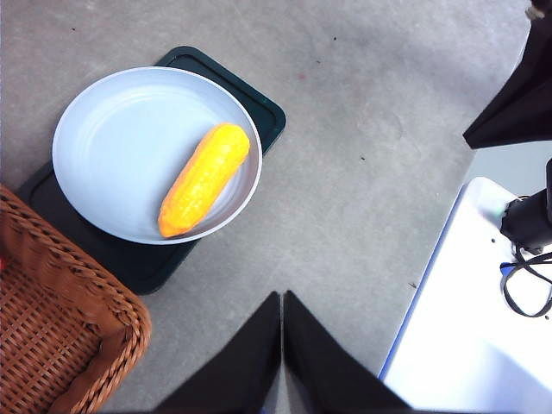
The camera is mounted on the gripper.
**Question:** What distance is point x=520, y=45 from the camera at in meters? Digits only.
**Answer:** 0.654

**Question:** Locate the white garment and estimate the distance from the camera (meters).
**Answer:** not found

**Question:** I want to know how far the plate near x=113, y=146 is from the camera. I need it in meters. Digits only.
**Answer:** 0.418

